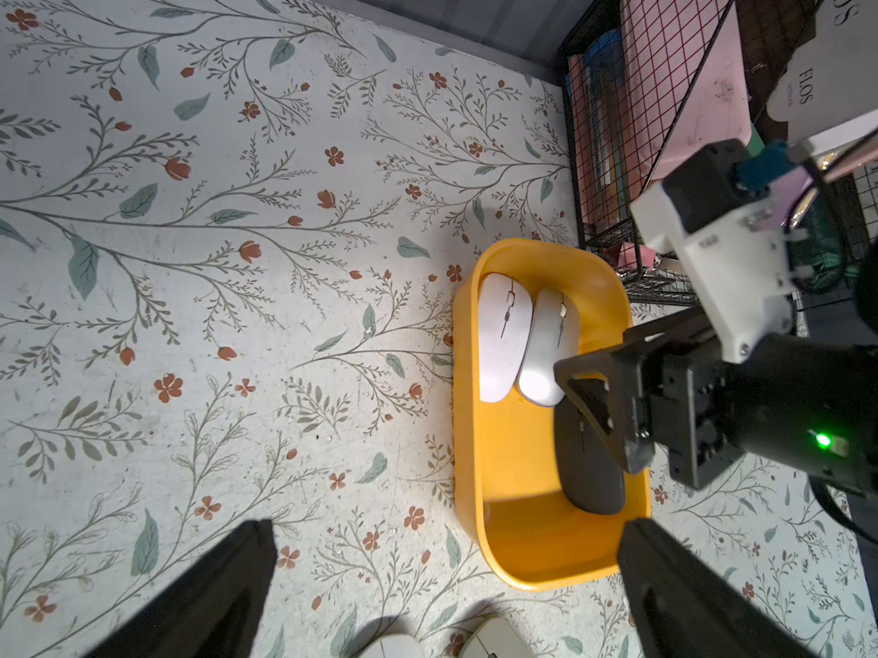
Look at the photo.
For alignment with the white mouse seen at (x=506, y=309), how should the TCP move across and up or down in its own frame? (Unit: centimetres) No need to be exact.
right 6 / down 4
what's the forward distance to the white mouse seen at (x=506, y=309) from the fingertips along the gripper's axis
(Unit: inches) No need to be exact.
9
